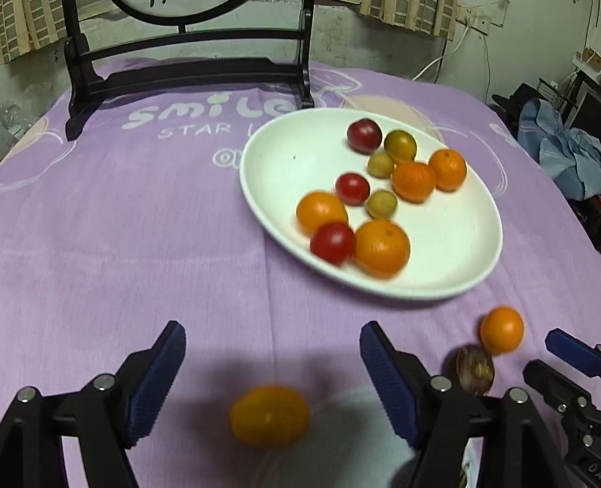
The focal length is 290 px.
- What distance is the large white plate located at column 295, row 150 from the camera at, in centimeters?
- About 30.1 centimeters.
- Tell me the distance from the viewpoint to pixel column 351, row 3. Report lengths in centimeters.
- Pixel column 351, row 3 sits about 72.1 centimeters away.
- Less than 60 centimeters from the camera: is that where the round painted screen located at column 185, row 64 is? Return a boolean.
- true
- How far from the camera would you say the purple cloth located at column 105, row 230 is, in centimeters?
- 21.1 centimeters, roughly.
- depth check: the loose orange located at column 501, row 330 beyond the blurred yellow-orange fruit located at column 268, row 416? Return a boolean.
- true
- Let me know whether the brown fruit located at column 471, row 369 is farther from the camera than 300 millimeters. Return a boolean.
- false
